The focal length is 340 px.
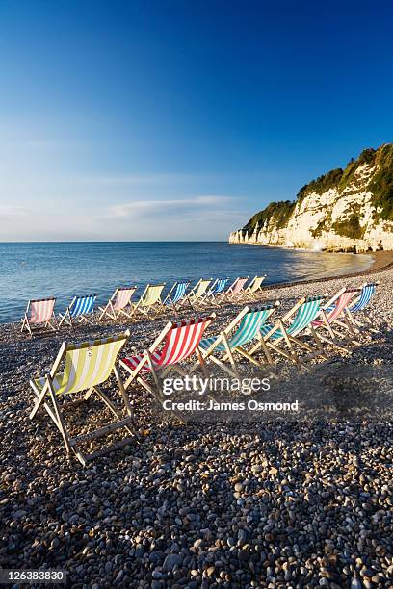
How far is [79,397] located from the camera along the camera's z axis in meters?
4.92

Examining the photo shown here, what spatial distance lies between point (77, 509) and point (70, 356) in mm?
1434

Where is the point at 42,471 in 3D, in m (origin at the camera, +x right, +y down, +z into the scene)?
(-1.57, 1.81, 3.44)

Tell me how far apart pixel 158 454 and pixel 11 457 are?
162cm

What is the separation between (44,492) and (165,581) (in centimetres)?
150

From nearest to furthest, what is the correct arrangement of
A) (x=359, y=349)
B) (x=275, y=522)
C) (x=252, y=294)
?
(x=275, y=522) → (x=359, y=349) → (x=252, y=294)

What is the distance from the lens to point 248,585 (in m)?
2.21

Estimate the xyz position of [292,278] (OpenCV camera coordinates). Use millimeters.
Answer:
(8033, -1332, 28219)

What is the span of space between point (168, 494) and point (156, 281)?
97.2 feet

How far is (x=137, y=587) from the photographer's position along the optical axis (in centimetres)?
223

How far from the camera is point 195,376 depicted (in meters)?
5.55

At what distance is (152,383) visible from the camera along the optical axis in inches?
214

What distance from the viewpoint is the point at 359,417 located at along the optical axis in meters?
4.28

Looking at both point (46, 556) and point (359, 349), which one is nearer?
point (46, 556)

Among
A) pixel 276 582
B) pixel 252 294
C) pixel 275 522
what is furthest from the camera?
pixel 252 294

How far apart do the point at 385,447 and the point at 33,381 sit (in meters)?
4.24

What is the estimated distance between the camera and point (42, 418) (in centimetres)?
446

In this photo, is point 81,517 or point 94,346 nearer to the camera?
point 81,517

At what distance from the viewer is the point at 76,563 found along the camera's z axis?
2430 millimetres

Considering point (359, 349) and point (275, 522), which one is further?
point (359, 349)

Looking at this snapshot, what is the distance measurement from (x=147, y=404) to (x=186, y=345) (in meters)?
0.99

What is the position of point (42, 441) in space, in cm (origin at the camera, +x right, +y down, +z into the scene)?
(-180, 172, 395)

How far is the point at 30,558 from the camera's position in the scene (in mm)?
2490
